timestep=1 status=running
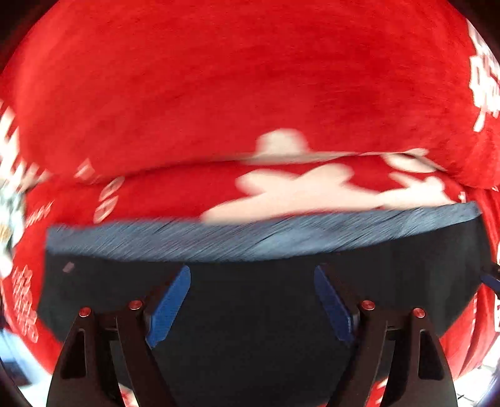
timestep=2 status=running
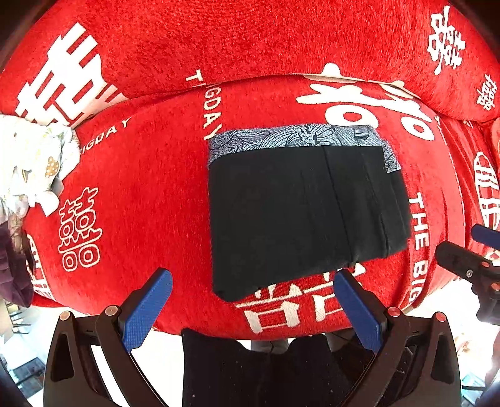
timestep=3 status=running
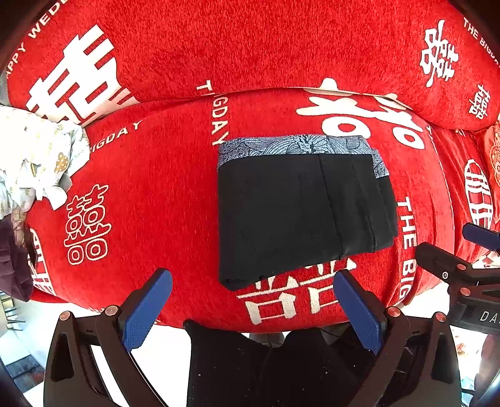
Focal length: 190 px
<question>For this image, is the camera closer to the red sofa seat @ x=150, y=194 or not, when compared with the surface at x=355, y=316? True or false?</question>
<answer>false</answer>
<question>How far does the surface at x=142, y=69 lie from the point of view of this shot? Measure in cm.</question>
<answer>about 25.8cm</answer>
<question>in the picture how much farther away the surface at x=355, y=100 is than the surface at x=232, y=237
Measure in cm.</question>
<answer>about 11.0cm</answer>
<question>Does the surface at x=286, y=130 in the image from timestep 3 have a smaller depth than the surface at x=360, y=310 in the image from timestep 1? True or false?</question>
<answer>false</answer>
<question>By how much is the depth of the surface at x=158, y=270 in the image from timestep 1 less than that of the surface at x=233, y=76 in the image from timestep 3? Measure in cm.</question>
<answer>14.2cm</answer>
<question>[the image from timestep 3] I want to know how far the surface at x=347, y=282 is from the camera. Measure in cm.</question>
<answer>about 9.5cm</answer>
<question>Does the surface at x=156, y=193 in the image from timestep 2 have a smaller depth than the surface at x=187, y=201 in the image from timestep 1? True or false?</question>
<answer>false</answer>
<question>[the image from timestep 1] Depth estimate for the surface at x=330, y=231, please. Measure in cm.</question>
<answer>about 17.4cm</answer>
